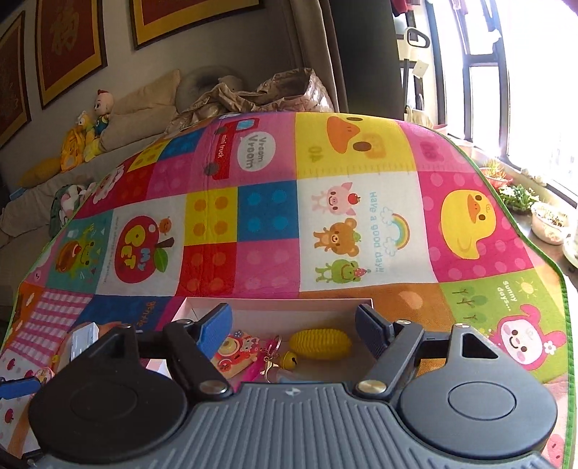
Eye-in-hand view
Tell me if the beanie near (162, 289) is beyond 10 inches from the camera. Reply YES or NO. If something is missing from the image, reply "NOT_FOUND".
NOT_FOUND

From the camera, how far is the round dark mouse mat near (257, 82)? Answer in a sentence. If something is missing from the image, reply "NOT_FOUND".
NOT_FOUND

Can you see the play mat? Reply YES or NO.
YES

